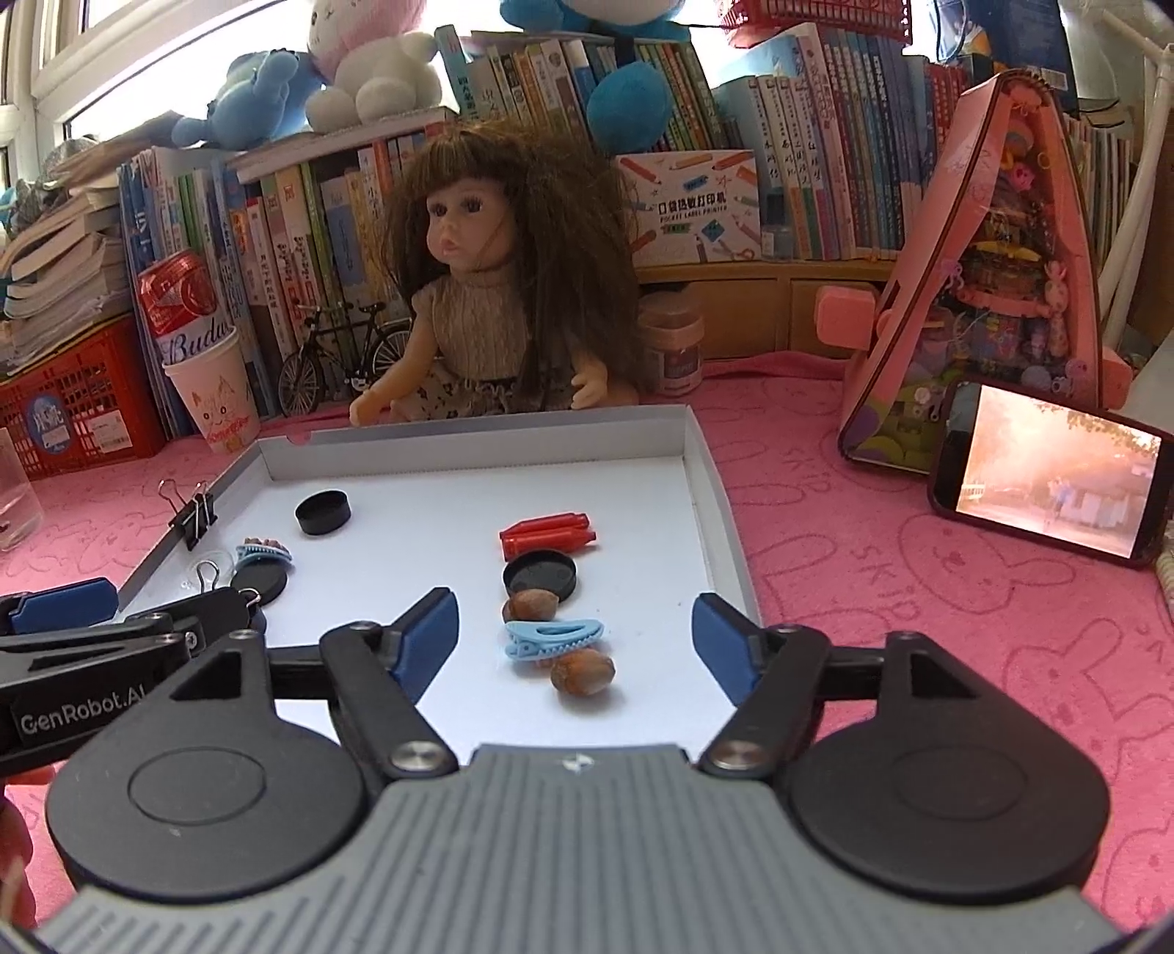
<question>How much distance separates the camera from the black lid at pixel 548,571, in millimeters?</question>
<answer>~251 millimeters</answer>
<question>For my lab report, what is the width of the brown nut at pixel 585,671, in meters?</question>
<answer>~0.023 meters</answer>
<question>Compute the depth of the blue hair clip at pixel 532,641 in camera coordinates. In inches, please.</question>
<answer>~8.0 inches</answer>
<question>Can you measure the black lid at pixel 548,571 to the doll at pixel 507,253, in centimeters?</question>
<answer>~20.7 centimeters</answer>
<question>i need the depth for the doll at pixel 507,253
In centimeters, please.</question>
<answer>~33.4 centimeters</answer>
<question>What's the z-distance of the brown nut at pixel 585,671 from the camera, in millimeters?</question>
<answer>~186 millimeters</answer>
